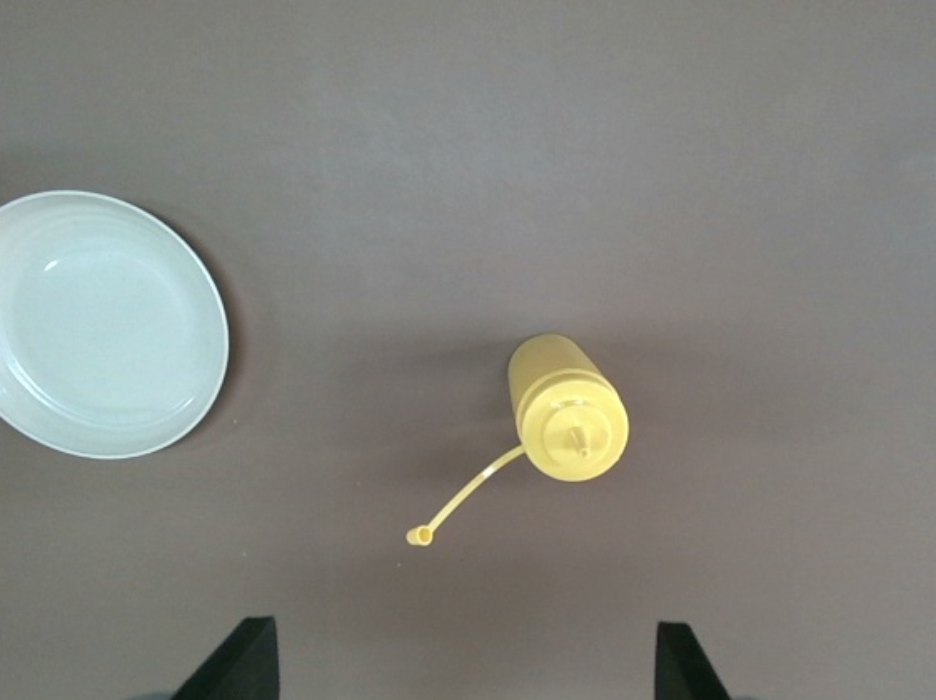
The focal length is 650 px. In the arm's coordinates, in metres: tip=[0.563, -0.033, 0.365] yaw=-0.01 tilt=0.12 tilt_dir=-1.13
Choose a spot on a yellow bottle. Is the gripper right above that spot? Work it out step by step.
Yellow bottle: pixel (571, 417)
Where the gripper would land: (473, 377)
Error right in the image ≈ 0.054 m
Error up in the image ≈ 0.008 m (measured parallel to the ground, though from here the point appears below the landing spot)
Image right, in the arm's axes = (cos(yaw), sin(yaw)) = (cos(-0.01), sin(-0.01)) = (1.000, -0.010)
Image up, in the arm's axes = (-sin(yaw), cos(yaw)) = (0.010, 1.000)
Move = error right × image right + error up × image up = 0.054 × (1.000, -0.010) + 0.008 × (0.010, 1.000) = (0.054, 0.007) m
New position = tip + move = (0.563, -0.033) + (0.054, 0.007) = (0.617, -0.026) m
Length of the move = √(0.054² + 0.007²) = 0.054 m
Lined up (within 0.02 m)? 0.054 ≥ 0.02, so no
